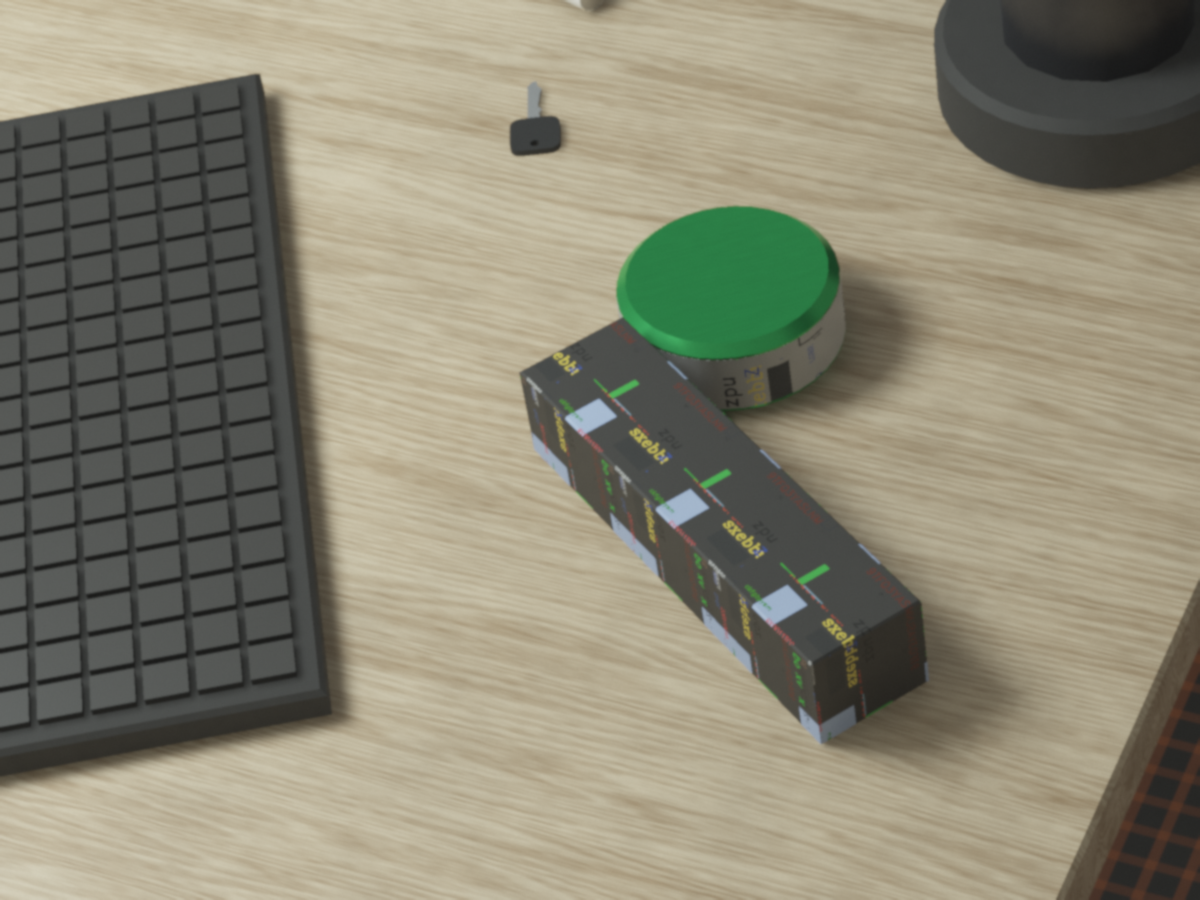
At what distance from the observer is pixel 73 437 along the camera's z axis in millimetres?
1351

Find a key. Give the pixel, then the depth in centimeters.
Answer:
[535, 129], 146.4 centimeters

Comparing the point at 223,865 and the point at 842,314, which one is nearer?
the point at 223,865

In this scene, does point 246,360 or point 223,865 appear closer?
point 223,865

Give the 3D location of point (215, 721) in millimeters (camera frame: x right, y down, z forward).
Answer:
(-135, 95, 1244)

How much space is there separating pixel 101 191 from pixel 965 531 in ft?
1.31

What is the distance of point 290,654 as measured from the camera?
1.25 m

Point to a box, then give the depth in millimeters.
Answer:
(727, 530), 1234 millimeters

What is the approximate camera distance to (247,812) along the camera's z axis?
122.6 centimetres

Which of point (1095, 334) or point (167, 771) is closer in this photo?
point (167, 771)

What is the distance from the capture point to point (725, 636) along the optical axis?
1.25 meters

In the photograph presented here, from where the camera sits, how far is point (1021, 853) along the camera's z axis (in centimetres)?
117.0

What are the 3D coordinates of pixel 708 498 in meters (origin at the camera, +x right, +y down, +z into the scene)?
(0.038, 0.017, 1.246)

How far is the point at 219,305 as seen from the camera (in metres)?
1.39

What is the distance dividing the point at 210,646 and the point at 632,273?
220 mm

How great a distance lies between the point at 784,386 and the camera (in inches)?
52.25

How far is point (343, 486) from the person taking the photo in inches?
52.51

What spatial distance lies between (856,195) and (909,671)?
10.40 inches

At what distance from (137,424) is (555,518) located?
16.7 cm
